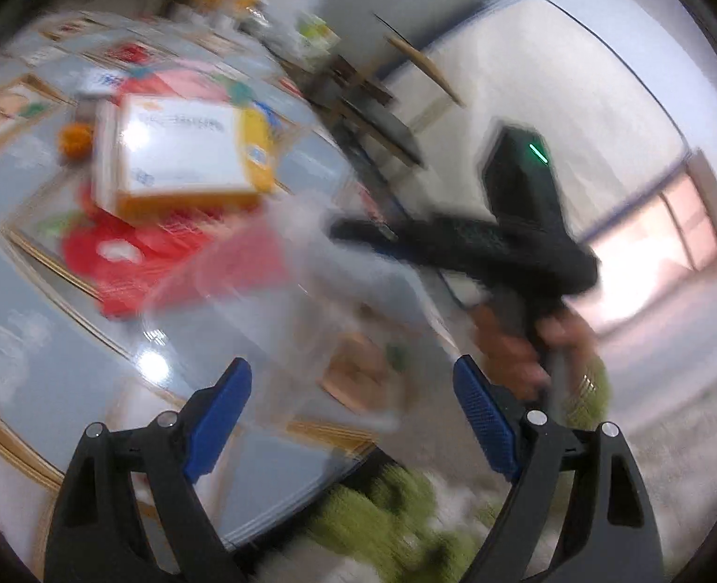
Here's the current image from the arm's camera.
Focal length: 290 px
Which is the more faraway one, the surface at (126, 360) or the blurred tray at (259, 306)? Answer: The blurred tray at (259, 306)
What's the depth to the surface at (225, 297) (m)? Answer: Around 0.164 m
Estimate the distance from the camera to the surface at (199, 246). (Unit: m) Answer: Around 0.164 m
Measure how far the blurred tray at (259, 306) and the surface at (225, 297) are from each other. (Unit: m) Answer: Around 0.024 m
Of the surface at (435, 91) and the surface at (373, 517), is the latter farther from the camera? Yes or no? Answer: No
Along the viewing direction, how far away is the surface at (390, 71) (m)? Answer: Around 1.484 m
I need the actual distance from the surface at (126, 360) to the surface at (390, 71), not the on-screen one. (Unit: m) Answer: Around 2.047 m
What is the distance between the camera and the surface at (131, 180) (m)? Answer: Around 0.110 m
